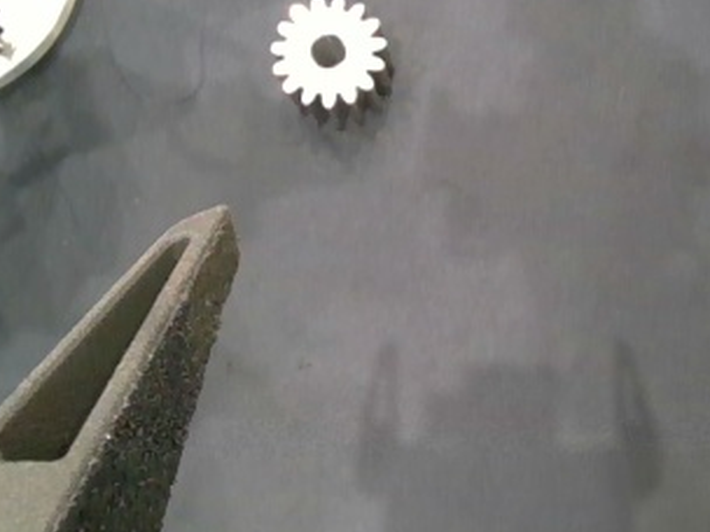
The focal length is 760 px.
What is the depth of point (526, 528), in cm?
33.0
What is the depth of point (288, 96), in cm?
32.7
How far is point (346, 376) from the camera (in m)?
0.340
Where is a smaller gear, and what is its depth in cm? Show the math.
Pixel: (332, 66)
Opposite edges: (281, 78), (384, 40)
Size in the image = √((384 - 281)² + (78 - 40)²) = 110 px
Actual size ≈ 4.7 cm
Distance from the camera = focal length × actual size / size in the image = 760 × 4.7 / 110 = 32.5 cm
